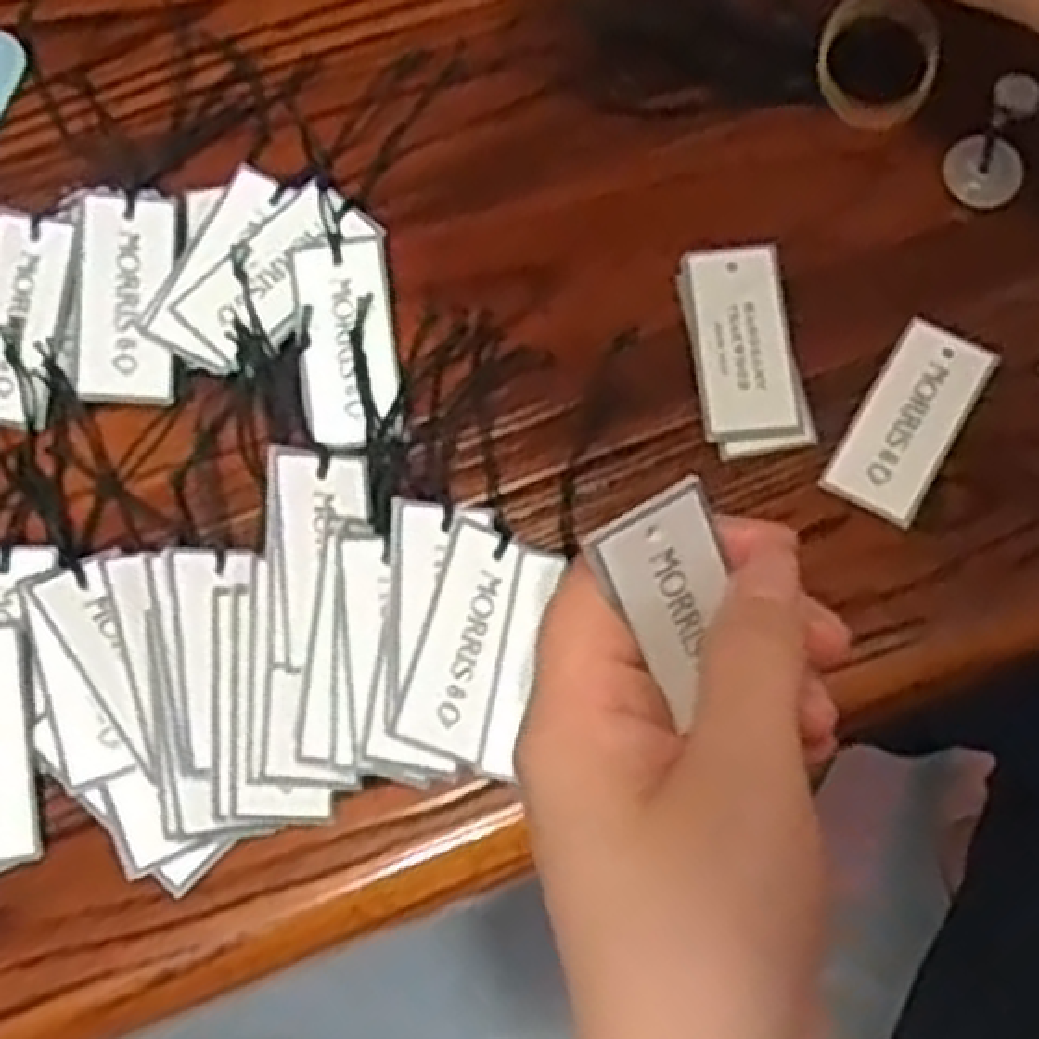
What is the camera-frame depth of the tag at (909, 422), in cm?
37.6
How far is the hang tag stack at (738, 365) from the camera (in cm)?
38.4
